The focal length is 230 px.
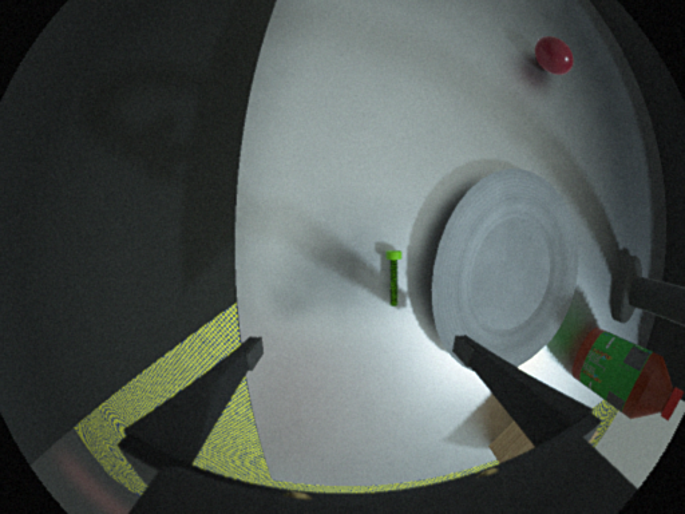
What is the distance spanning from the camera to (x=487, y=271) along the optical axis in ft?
0.443

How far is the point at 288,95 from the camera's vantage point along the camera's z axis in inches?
4.94

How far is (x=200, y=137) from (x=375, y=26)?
0.559 metres

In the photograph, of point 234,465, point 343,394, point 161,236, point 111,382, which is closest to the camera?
point 343,394

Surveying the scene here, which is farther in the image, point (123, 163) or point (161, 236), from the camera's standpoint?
point (161, 236)

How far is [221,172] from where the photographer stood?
2.076 ft

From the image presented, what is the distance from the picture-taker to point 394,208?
134mm

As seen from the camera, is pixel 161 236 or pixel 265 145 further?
pixel 161 236

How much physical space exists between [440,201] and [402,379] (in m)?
0.124

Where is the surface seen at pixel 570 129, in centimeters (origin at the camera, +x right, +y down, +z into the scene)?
(22.4, -12.5, 12.5)

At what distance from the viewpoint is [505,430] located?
0.159 metres

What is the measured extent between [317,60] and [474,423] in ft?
1.072

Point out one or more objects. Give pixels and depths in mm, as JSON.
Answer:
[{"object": "bolt", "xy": [394, 275], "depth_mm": 132}, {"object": "plate", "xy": [506, 267], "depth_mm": 135}]

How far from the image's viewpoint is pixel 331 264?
0.138m

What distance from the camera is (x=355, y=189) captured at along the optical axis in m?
0.133

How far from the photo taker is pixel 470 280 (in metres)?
0.135

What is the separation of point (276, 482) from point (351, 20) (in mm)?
1993

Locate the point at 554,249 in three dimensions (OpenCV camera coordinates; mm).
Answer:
(167, -6, 131)
